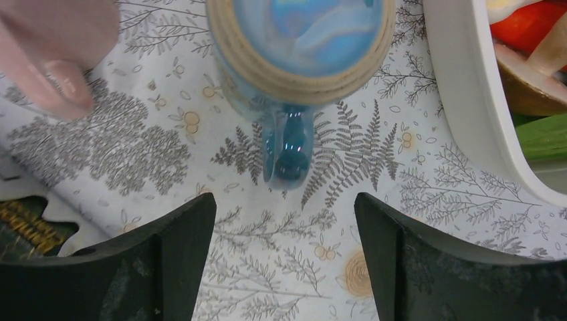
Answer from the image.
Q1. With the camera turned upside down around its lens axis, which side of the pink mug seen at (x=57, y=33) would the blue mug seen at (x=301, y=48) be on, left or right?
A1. Left

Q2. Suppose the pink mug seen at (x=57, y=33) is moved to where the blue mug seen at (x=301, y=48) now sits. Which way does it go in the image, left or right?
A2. Right

